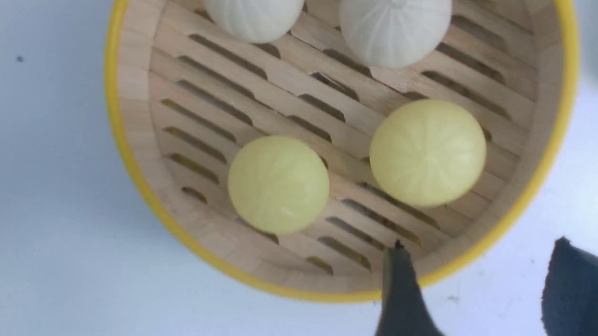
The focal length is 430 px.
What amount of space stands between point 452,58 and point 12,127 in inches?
12.44

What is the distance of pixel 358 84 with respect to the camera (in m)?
0.254

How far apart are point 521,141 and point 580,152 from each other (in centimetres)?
5.7

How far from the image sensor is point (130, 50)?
24.8 centimetres

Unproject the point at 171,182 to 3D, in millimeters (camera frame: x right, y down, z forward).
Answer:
(-77, 9, 266)

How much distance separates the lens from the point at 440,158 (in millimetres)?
218

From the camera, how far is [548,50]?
0.714 ft

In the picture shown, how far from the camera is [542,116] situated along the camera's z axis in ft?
0.733

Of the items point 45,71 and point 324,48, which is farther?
point 45,71

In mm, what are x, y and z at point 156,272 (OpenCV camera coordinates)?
(-105, 78, 322)

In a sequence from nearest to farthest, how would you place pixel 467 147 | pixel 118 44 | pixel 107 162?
pixel 467 147 → pixel 118 44 → pixel 107 162

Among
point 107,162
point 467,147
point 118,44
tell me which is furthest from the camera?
point 107,162

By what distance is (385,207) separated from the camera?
260 mm

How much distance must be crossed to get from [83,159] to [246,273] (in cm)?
16.5

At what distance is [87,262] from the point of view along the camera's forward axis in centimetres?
33.2

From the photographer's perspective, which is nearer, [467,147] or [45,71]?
[467,147]

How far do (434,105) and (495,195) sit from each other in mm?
63

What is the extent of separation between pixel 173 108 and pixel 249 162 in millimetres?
68

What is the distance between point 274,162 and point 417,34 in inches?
3.83

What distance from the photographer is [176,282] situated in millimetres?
320

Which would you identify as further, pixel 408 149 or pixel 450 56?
pixel 450 56

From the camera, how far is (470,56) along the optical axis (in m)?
0.241

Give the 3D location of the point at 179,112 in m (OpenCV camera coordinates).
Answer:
(-0.074, -0.034, 0.272)
